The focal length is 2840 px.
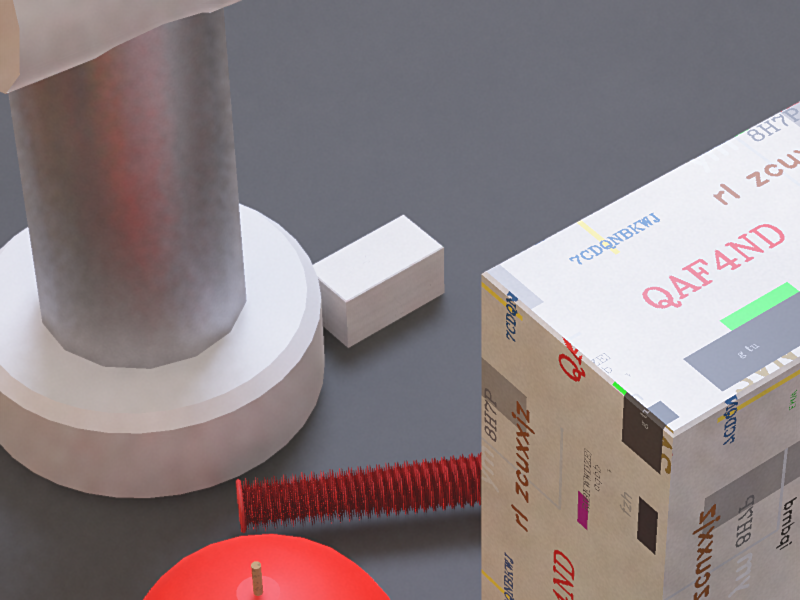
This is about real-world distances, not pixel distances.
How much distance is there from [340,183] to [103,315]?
146mm

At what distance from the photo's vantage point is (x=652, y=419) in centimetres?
55.3

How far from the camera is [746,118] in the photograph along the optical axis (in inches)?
37.39

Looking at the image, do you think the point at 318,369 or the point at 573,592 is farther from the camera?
the point at 318,369

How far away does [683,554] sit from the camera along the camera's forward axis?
578 millimetres

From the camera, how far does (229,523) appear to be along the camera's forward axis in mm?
822

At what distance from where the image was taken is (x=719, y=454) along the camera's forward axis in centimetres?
56.4

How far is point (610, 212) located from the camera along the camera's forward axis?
596 millimetres

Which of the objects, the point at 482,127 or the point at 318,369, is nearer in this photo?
the point at 318,369

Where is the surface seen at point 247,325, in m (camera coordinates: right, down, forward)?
(-0.045, 0.007, 0.831)

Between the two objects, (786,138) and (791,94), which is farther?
(791,94)

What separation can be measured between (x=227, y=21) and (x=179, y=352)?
208 millimetres

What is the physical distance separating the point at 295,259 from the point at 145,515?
90 mm

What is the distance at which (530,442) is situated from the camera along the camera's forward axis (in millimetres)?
600

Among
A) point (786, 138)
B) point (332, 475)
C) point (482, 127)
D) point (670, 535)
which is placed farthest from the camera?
point (482, 127)

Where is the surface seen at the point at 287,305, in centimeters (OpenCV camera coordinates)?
(-3.3, 0.2, 83.7)

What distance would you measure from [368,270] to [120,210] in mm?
115

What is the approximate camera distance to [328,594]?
0.713 m

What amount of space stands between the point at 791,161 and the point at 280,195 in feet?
1.121

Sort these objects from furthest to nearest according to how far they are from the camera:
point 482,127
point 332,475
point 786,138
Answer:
1. point 482,127
2. point 332,475
3. point 786,138

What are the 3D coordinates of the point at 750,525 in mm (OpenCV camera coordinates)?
(73, 47, 588)

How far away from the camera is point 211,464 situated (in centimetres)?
82.1

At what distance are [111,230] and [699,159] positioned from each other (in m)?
0.226
